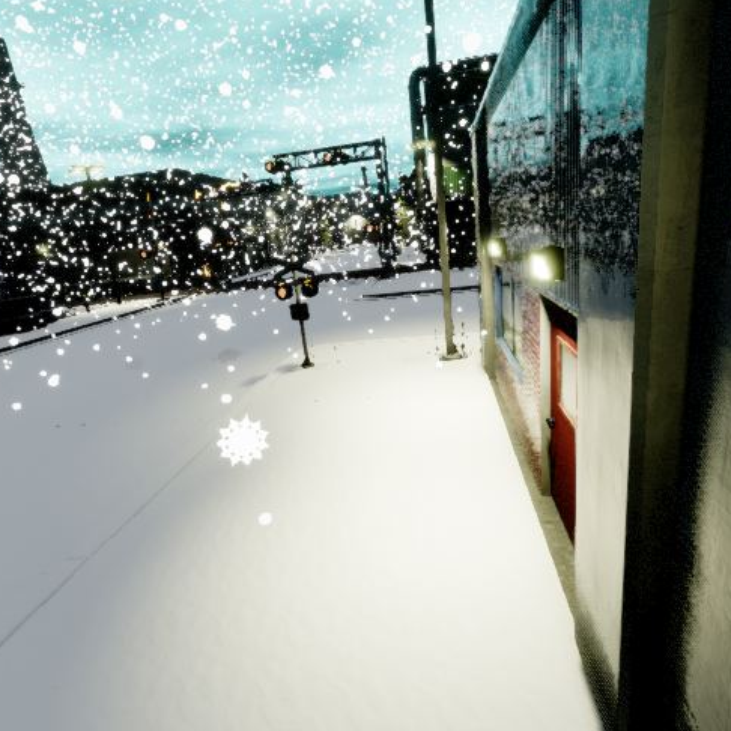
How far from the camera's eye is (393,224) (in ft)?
107

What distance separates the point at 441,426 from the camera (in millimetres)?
7995

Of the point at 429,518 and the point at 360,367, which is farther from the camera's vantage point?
the point at 360,367

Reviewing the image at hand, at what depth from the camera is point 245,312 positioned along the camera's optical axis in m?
26.8

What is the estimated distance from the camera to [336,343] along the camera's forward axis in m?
15.0

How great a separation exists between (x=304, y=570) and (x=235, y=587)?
0.69 metres

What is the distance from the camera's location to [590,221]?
8.92 feet

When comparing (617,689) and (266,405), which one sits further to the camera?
(266,405)

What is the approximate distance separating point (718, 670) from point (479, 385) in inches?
307

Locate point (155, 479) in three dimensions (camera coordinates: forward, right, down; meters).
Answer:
(7.14, -3.13, 1.69)

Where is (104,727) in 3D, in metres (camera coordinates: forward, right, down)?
(3.42, -1.88, 2.60)

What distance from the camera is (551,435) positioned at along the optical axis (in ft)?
18.6

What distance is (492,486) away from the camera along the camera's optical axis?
6008 millimetres

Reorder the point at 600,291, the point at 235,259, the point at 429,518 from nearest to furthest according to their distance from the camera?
the point at 600,291 < the point at 429,518 < the point at 235,259

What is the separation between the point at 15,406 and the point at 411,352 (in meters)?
8.70

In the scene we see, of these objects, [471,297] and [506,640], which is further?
[471,297]

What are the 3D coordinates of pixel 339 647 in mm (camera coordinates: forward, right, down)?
(3875, -214, 2285)

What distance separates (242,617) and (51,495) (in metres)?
5.15

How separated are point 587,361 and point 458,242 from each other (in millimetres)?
34513

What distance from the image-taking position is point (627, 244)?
220cm

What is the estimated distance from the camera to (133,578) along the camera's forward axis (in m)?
5.00

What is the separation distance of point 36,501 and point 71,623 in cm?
388

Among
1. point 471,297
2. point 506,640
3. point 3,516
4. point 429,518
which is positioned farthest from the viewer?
point 471,297
